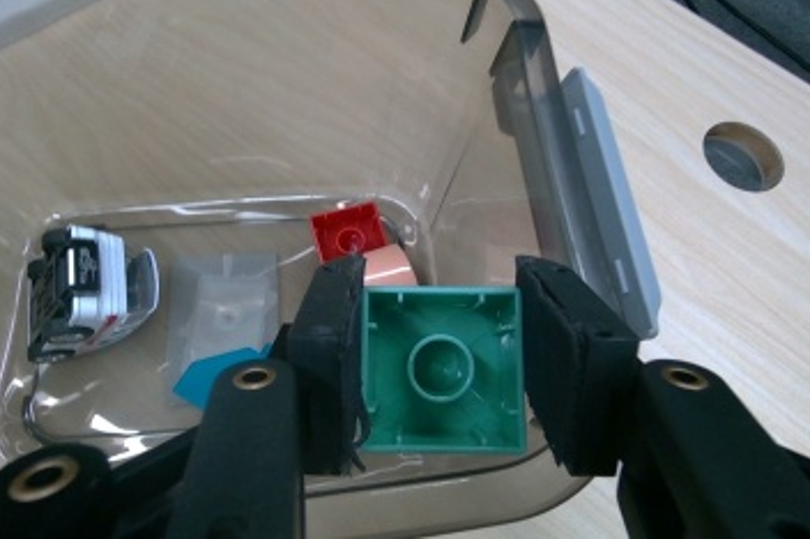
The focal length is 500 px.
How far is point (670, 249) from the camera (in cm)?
27.1
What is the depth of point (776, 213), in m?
0.287
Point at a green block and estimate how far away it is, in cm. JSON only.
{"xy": [442, 342], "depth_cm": 9.4}
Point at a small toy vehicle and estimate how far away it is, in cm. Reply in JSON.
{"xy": [90, 282], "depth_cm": 18.4}
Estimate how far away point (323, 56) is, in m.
0.300
